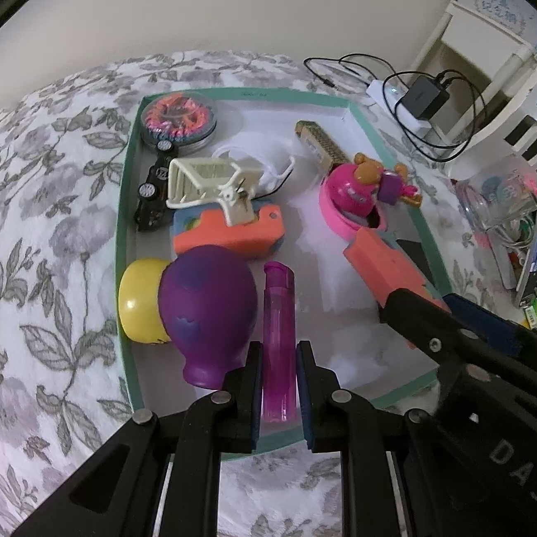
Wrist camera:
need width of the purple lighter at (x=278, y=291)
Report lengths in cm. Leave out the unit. 1.5
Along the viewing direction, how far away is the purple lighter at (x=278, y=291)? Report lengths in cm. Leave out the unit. 12.8
